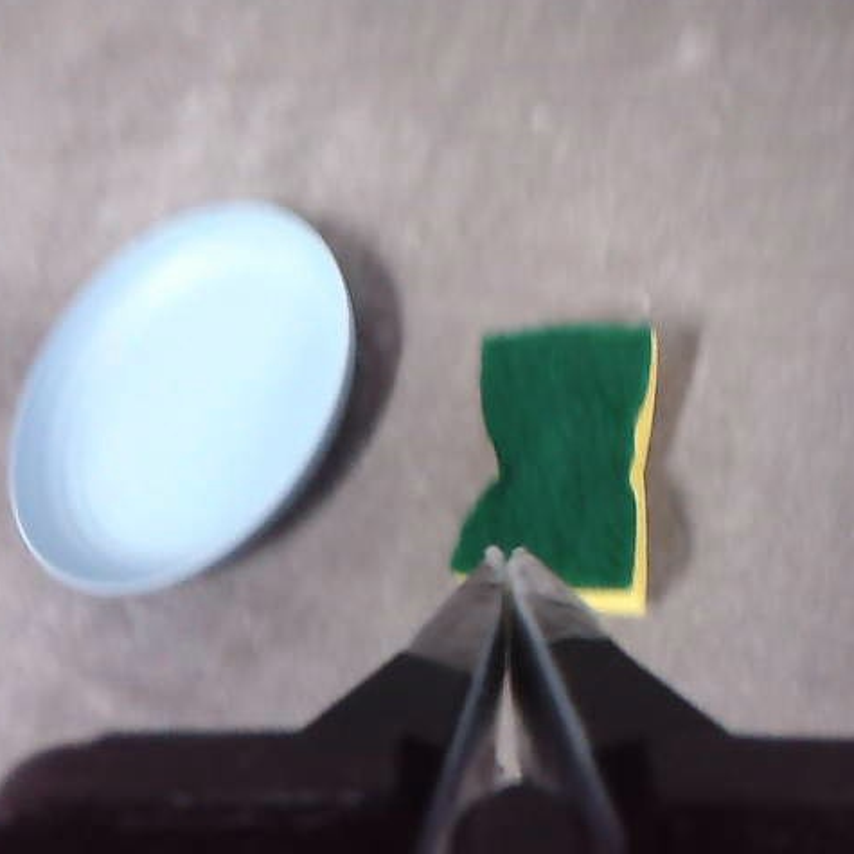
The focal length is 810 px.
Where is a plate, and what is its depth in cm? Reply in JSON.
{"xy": [180, 405], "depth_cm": 41.2}
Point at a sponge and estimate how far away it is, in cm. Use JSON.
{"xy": [569, 391], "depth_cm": 28.9}
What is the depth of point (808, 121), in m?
0.33
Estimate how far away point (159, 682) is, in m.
0.36
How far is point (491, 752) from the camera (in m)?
0.11
